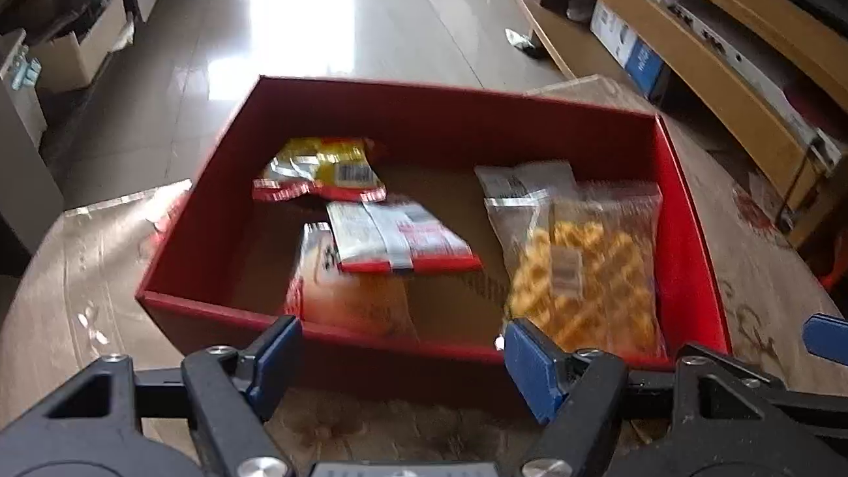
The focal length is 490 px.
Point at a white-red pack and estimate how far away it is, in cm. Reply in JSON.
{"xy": [393, 235], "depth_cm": 22.1}
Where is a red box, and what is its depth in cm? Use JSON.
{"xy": [216, 277], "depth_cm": 26.1}
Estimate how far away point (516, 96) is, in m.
0.297
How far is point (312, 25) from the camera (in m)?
1.063
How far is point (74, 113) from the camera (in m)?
0.622
